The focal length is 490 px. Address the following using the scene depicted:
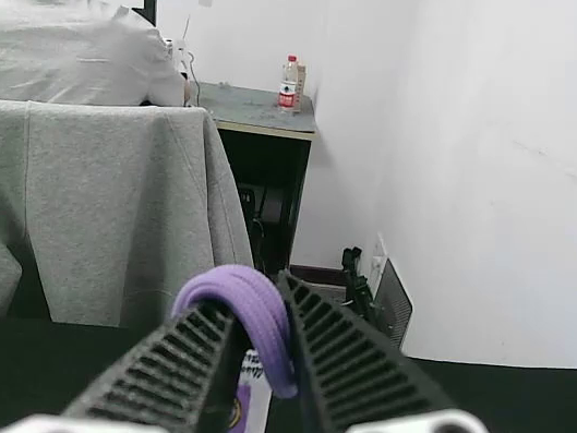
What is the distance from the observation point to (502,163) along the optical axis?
98.1 centimetres

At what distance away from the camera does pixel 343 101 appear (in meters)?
1.780

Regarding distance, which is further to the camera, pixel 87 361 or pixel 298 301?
pixel 87 361

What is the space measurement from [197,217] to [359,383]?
0.749m

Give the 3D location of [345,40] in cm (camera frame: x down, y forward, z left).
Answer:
(-61.9, 171.2, -20.0)

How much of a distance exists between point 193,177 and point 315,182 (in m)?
1.127

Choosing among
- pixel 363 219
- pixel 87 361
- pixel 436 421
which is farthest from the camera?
pixel 363 219

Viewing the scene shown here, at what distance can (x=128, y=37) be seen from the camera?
93.1 centimetres

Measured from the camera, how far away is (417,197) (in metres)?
1.408

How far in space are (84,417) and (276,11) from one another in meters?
1.955

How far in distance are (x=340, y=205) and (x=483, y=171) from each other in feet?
2.912

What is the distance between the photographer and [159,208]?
0.837 m

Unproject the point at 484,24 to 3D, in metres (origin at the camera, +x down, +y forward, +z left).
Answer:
(-0.450, 1.136, -0.460)

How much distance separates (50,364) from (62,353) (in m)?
0.019

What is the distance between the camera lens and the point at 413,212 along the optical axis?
1.422 metres

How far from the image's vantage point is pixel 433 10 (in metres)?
1.484

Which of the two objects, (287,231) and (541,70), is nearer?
(541,70)

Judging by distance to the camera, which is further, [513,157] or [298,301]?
[513,157]

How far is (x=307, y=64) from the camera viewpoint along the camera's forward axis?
75.92 inches

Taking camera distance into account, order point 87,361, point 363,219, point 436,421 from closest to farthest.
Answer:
1. point 436,421
2. point 87,361
3. point 363,219

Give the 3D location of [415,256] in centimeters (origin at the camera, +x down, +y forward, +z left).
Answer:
(11.2, 136.6, -35.0)

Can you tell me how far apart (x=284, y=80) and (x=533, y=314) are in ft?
4.239

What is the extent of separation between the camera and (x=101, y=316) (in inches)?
31.51
